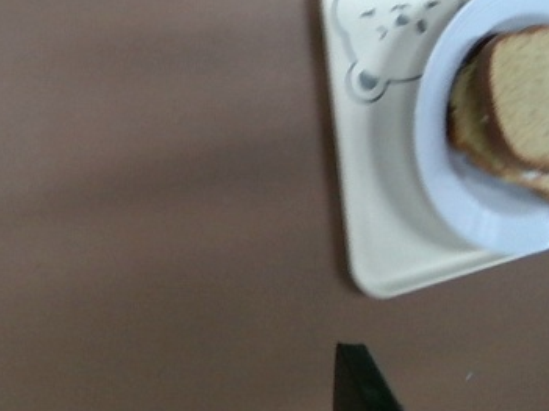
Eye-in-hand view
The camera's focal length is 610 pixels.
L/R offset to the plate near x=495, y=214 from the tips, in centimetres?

From here, 25.1 centimetres to the right.

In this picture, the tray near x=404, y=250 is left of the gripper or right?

That's right.

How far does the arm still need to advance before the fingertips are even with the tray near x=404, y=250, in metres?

0.325 metres along the approach axis.

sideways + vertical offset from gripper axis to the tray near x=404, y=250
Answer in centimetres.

Move the gripper 17.9 centimetres to the right and 5.3 centimetres down.

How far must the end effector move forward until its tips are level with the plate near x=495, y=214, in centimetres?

Close to 32.2 centimetres.

